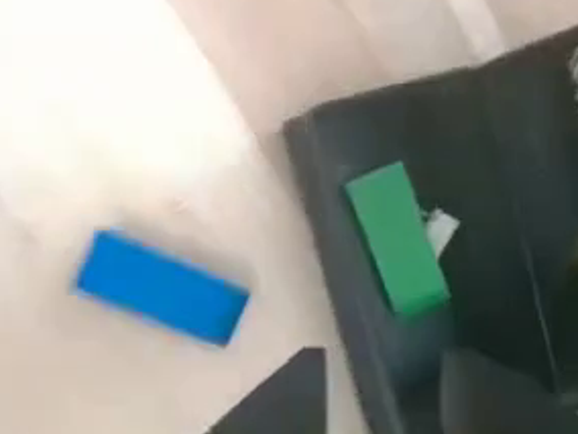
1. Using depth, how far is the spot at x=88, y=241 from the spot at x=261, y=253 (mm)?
Close to 49mm.
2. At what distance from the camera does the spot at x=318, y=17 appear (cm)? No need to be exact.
Close to 20cm.
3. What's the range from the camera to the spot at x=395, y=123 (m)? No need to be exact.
Estimated at 0.19m.
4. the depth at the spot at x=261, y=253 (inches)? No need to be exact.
The depth is 8in.
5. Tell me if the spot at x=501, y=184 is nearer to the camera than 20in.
Yep.
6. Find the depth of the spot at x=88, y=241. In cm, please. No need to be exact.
It's about 19cm away.
